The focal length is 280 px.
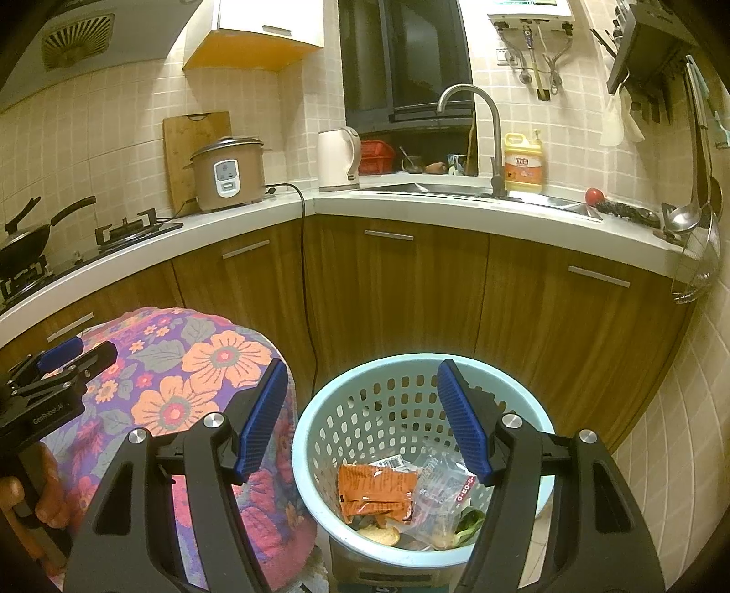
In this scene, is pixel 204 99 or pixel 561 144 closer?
pixel 561 144

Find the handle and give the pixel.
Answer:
[30, 475]

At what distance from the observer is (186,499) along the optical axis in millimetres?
131

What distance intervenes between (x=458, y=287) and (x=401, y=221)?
20.3cm

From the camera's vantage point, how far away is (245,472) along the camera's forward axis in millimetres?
61

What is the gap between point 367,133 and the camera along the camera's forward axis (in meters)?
1.276

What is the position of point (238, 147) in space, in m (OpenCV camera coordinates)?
(-0.411, -0.487, 0.753)

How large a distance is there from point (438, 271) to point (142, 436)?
2.087ft

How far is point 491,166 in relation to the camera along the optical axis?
36.82 inches

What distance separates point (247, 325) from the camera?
0.735 metres

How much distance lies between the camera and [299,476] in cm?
20.5

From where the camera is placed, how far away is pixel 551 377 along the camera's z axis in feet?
1.754

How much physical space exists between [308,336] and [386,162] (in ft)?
2.902

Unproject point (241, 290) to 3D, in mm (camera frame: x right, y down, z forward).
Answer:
(-328, -16, 695)

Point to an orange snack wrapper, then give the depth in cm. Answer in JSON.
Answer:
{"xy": [376, 494], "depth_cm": 28.7}

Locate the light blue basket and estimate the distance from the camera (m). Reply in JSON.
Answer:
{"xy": [319, 438], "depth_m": 0.275}

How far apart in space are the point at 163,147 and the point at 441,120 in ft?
3.877

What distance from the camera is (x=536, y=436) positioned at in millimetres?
65

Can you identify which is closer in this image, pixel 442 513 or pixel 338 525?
pixel 338 525
